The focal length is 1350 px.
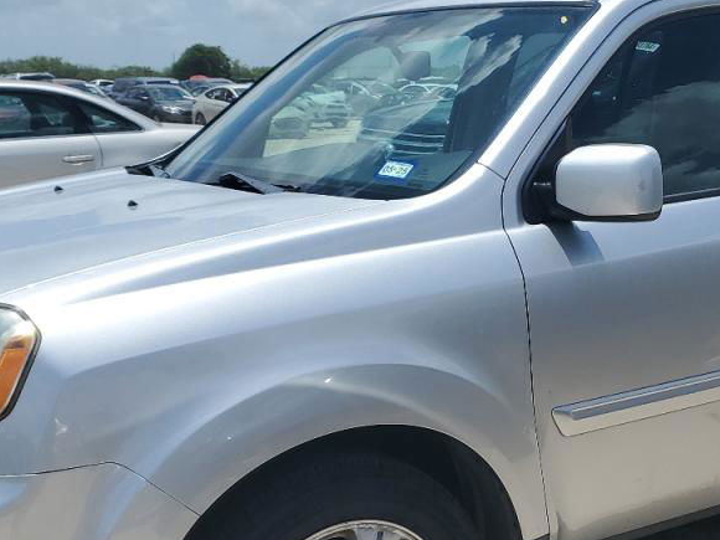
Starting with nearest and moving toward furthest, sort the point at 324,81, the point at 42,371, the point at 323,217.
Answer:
the point at 42,371
the point at 323,217
the point at 324,81

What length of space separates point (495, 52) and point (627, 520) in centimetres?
128

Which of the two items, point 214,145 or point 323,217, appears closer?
point 323,217

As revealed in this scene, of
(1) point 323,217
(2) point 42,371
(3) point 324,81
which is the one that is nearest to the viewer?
(2) point 42,371

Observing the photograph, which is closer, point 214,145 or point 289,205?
point 289,205

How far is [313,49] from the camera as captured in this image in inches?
176

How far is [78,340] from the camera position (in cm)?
271

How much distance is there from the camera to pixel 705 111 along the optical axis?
360cm

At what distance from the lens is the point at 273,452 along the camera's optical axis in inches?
111

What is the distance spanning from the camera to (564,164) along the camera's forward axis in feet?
10.3

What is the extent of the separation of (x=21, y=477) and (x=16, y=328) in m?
0.30

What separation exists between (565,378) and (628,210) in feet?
1.45

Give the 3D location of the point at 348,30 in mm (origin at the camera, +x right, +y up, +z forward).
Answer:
(-33, 758, 4399)

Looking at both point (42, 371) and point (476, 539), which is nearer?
point (42, 371)

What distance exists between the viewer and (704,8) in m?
3.67

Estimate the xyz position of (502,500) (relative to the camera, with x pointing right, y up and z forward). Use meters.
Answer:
(0.34, -0.55, 3.21)

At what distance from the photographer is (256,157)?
3.98m

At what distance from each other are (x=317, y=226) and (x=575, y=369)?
0.71 meters

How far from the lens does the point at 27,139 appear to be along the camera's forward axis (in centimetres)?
1109

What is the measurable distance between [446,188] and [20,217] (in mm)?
1097

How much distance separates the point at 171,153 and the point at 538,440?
1816 mm

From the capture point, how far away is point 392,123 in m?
3.61

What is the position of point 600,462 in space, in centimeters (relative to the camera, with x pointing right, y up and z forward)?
(60, -48, 334)
